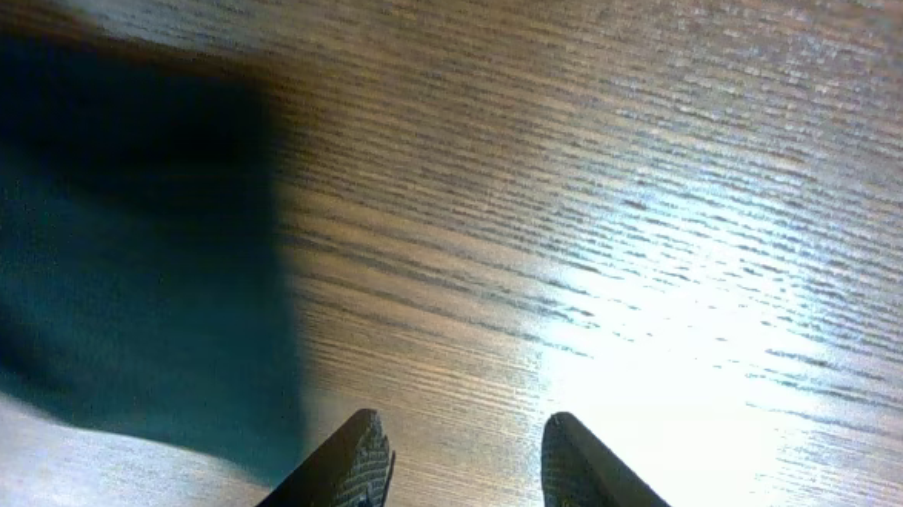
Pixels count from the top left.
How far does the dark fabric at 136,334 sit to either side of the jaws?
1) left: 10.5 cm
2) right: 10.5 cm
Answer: 1) left: 10.5 cm
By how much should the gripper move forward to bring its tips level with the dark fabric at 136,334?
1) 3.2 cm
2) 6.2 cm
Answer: 2) 6.2 cm
